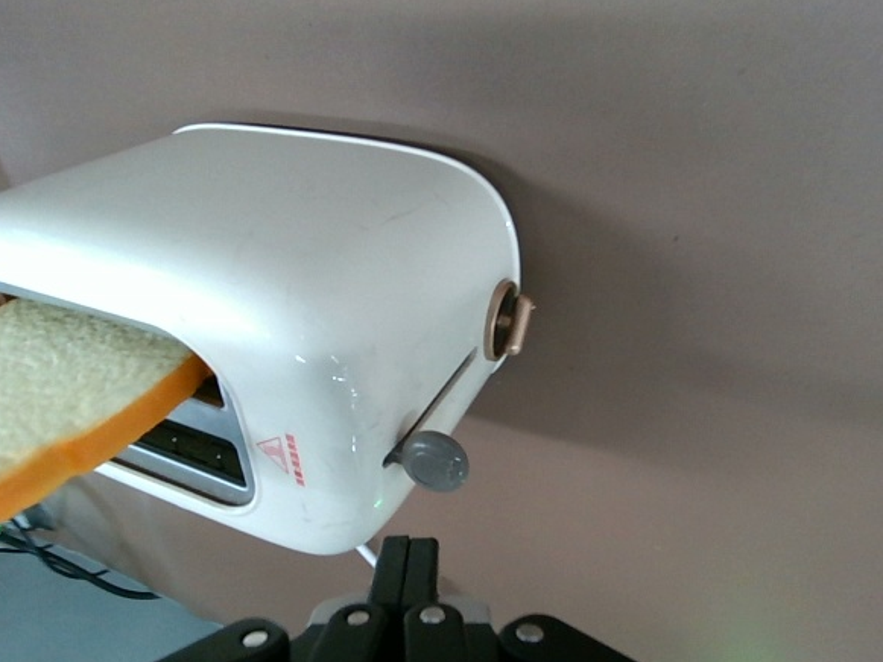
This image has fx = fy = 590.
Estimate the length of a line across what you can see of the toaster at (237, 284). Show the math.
Actual size ~ 19.0 cm
Edge pixels: (157, 497), (296, 129)
Apparent size = sqrt((296 - 157)**2 + (497 - 129)**2) = 393 px
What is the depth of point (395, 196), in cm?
23.8
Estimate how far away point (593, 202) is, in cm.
27.5
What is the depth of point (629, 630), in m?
0.428
